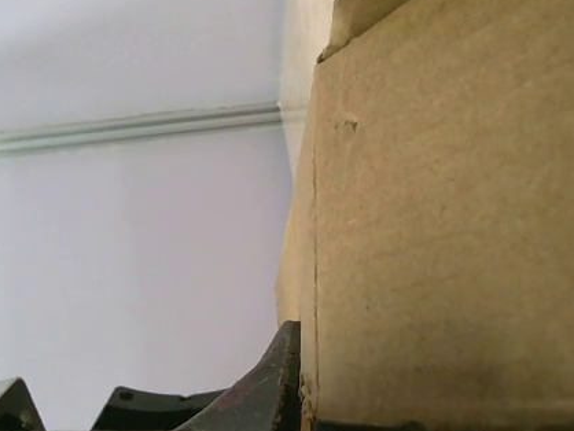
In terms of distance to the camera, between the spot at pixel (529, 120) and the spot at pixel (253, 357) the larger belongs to the spot at pixel (253, 357).
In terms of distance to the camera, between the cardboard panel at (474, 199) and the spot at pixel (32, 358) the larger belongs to the spot at pixel (32, 358).
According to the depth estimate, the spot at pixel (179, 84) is 85.0 cm from the camera.
